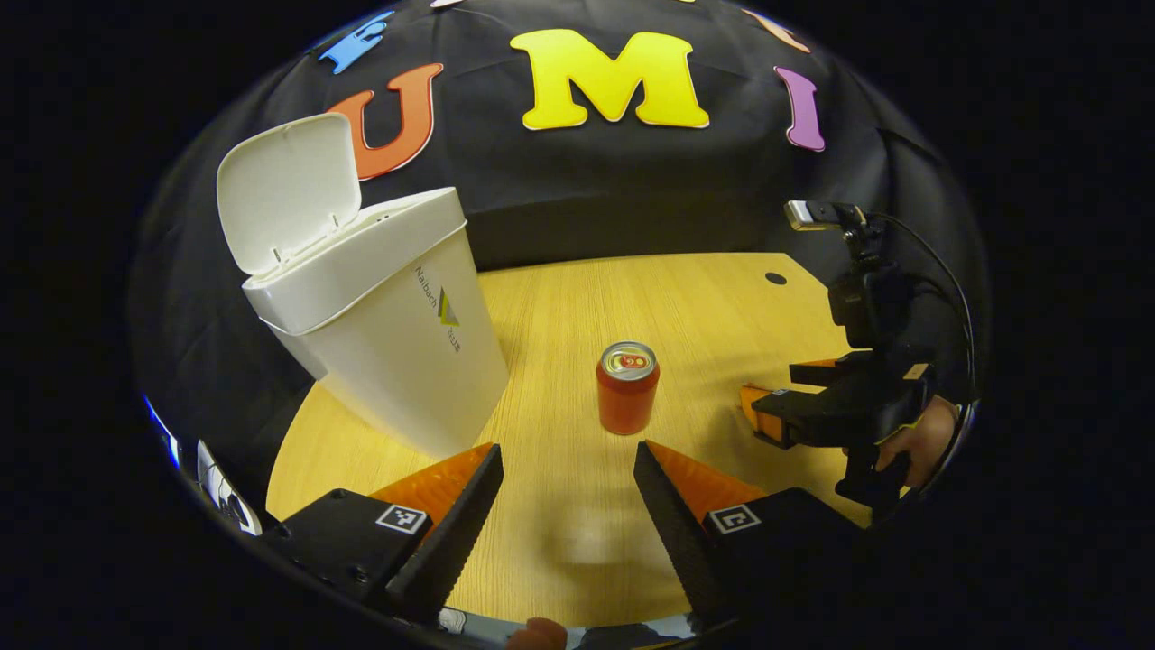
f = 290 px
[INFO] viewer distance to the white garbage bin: 149 mm
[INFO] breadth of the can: 54 mm
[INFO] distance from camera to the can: 254 mm
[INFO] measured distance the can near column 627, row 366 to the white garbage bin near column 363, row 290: 223 mm
